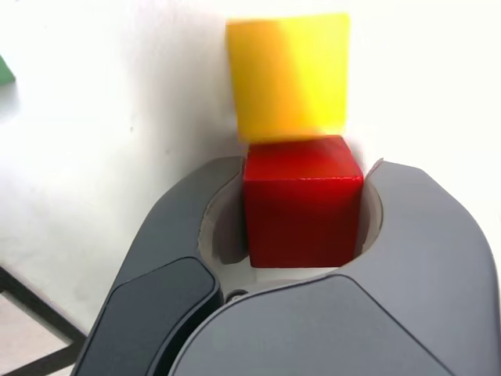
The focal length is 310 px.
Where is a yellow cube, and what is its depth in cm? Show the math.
Pixel: (287, 62)
Edge pixels: (286, 18), (295, 139)
Apparent span = √((295 - 286)² + (139 - 18)²) = 121 px
Actual span ≈ 4.8 cm
Distance from the camera = focal length · actual span / apparent span = 310 · 4.8 / 121 = 12.3 cm
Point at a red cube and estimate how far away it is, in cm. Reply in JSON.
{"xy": [305, 218], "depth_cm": 10.8}
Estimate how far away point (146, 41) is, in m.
0.134
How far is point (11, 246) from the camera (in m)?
0.180
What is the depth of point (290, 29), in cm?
12.1
